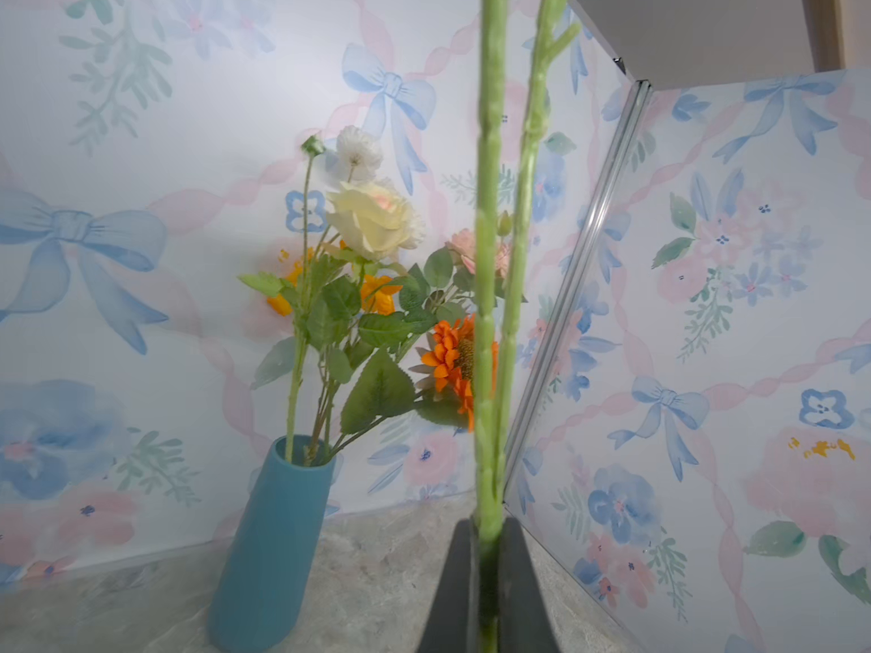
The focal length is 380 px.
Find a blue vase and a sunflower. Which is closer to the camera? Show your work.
Blue vase: pixel (265, 576), depth: about 41.7 cm
Sunflower: pixel (450, 359), depth: about 31.2 cm
Compare the depths: 31.2 < 41.7
Closer to the camera: sunflower
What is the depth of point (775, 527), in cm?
59.3
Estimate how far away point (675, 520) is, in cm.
69.7
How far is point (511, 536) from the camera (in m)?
0.085
